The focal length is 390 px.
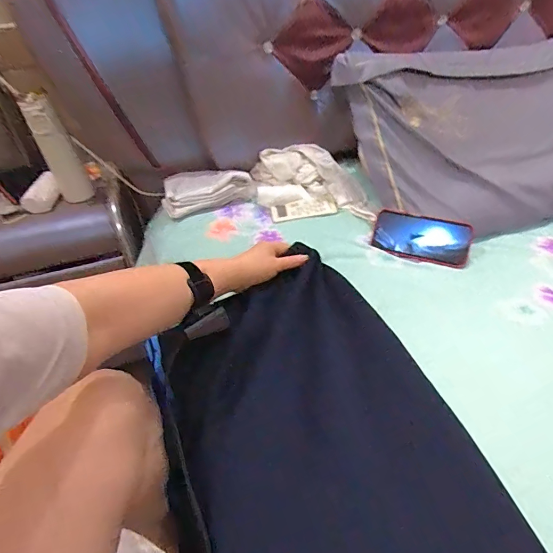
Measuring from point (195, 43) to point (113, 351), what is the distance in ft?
2.293

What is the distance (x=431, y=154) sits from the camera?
77.2 cm

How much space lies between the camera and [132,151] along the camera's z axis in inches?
40.93

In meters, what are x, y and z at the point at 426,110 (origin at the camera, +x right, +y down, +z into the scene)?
(0.288, -0.320, 0.745)

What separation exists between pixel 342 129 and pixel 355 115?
0.189ft

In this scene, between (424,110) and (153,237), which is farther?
(153,237)

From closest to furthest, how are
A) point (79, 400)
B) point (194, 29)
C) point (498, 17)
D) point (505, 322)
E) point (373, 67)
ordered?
point (79, 400), point (505, 322), point (373, 67), point (194, 29), point (498, 17)

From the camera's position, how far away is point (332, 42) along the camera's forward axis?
79.7 centimetres

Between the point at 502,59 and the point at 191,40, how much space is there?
664 mm

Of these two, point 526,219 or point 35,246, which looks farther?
point 35,246

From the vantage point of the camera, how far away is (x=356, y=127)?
836mm

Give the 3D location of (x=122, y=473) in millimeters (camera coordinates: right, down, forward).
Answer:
(-179, 230, 452)

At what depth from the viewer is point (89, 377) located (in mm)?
450

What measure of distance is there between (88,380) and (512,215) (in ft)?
2.479

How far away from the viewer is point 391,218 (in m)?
0.699

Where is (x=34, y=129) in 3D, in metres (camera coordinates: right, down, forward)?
(-0.552, -0.336, 0.885)

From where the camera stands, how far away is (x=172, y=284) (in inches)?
18.63

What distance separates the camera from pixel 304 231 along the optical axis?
0.764m

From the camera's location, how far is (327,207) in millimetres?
807

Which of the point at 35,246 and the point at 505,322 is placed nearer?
the point at 505,322

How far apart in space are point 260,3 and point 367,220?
0.482m

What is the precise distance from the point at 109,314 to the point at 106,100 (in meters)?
0.716

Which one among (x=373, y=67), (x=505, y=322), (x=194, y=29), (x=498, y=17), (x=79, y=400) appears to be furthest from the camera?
(x=498, y=17)
